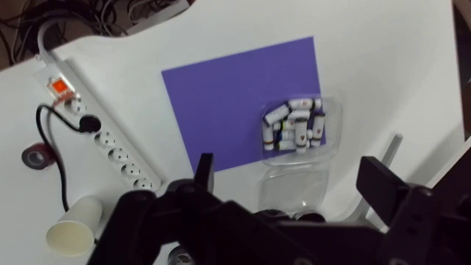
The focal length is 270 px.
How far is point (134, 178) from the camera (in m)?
0.585
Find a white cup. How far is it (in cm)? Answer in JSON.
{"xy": [71, 232], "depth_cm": 54.2}
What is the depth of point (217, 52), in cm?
54.8
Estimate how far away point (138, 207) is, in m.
0.101
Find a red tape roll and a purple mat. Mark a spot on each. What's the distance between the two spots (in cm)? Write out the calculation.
Red tape roll: pixel (36, 156), depth ≈ 55.0 cm
Purple mat: pixel (220, 107), depth ≈ 58.7 cm
Gap across the image ≈ 38.6 cm
Depth gap = 58.7 - 55.0 = 3.7 cm
Distance = √(gap across the image² + depth gap²) = √(38.6² + 3.7²) = 38.8 cm
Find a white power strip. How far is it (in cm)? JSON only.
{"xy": [110, 135], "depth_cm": 55.1}
